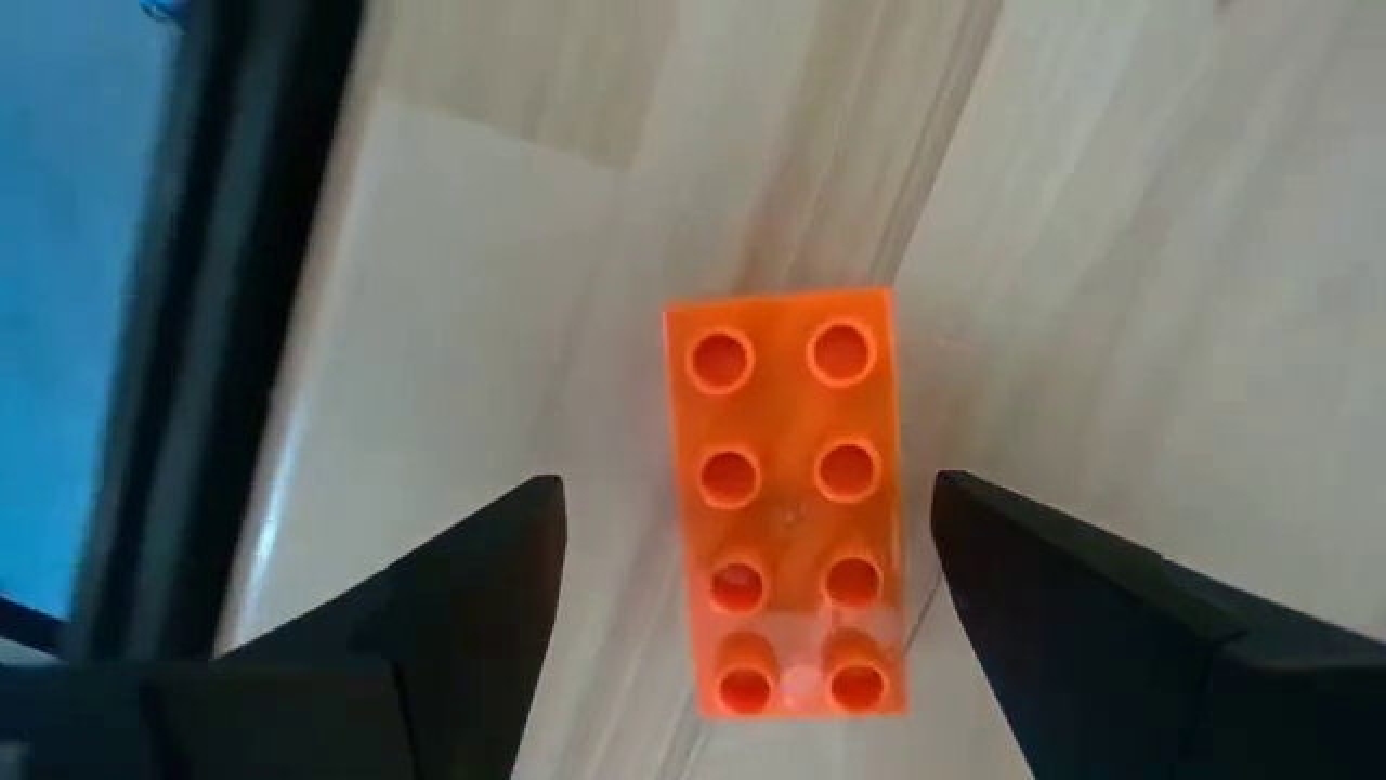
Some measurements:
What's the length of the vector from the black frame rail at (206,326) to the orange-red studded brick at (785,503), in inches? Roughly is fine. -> ~4 inches
